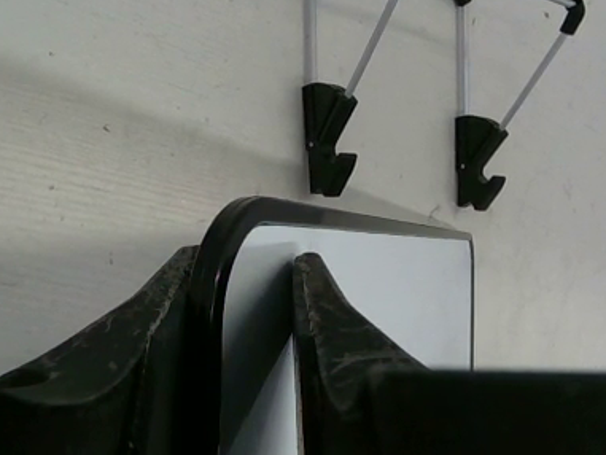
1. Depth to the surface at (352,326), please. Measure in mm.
99 millimeters.
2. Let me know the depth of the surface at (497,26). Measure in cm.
52.1 centimeters.
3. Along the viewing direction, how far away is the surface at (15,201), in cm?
30.5 centimeters.
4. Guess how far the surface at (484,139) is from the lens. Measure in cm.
47.4 centimeters.
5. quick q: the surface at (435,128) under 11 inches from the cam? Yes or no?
No.
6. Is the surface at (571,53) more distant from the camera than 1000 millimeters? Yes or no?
No.
